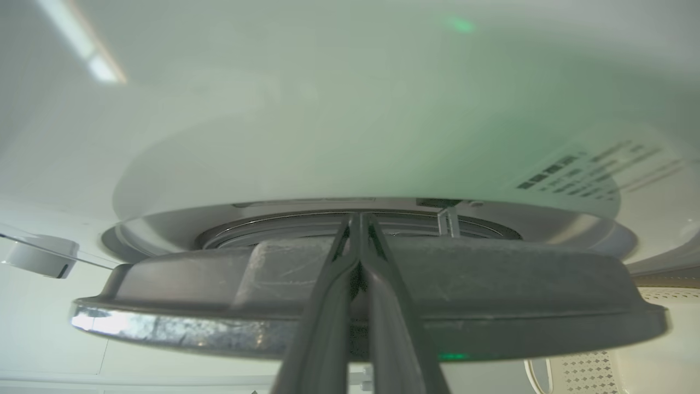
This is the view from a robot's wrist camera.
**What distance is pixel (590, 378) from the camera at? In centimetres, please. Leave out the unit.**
38.5

